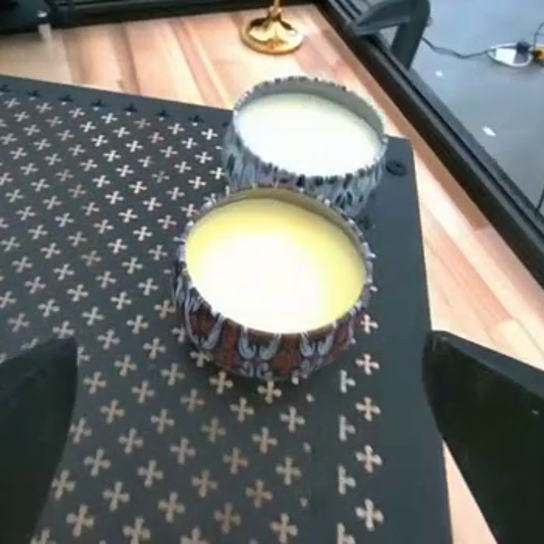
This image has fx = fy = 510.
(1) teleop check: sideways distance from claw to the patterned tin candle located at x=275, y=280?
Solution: 0.9 cm to the right.
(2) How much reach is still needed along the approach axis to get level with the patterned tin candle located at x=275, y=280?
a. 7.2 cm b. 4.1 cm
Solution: b.
